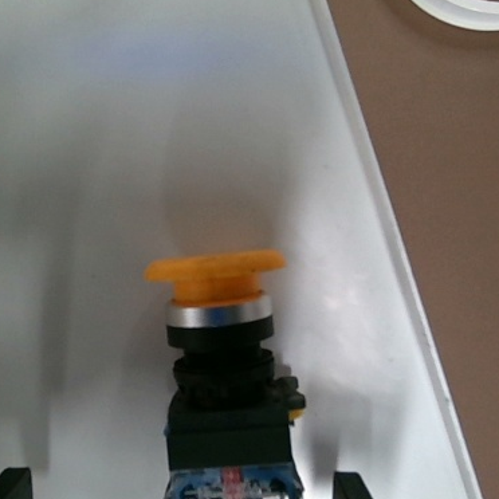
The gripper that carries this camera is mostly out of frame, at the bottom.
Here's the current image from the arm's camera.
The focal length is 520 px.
1. Is the orange cap within a radius of 2 in around the gripper fingertips?
Options: No | Yes
No
